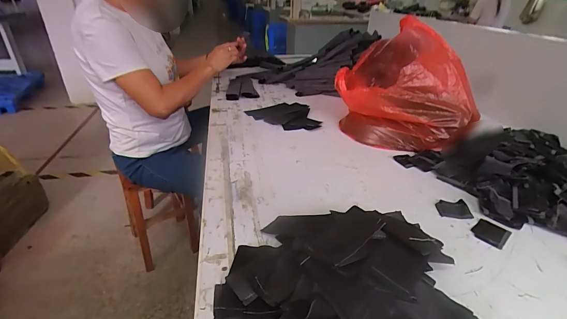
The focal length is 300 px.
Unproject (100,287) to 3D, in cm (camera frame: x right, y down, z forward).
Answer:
(-77.8, 54.1, 128.9)

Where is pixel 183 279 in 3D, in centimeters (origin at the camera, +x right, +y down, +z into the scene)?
(-42.5, 51.3, 129.7)

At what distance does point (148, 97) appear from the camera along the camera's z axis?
3.009 feet

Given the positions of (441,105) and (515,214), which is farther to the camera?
(441,105)

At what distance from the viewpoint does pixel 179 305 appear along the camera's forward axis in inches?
47.22

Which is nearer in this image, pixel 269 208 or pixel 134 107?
pixel 269 208

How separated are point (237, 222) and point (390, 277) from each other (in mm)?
262

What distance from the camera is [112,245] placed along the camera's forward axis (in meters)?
1.51

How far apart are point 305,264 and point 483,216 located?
0.37m

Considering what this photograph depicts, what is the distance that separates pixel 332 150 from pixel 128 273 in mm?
1132

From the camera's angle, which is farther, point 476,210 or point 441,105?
point 441,105

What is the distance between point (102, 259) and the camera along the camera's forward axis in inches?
56.49

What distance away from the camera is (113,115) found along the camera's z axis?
3.329 ft

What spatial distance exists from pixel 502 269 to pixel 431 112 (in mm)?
379

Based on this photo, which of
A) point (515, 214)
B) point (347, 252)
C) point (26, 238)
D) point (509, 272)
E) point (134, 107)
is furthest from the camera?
point (26, 238)

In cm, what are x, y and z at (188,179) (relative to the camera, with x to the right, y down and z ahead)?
(-32.0, 6.7, 101.9)

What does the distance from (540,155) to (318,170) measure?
1.504 ft

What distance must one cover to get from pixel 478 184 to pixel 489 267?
21.2cm

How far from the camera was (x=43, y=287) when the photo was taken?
1.31 meters

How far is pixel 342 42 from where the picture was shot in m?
1.07

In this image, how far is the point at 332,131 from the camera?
860 millimetres

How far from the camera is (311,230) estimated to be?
1.434 feet

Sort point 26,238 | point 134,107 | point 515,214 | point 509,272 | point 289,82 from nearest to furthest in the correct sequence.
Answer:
1. point 509,272
2. point 515,214
3. point 134,107
4. point 289,82
5. point 26,238
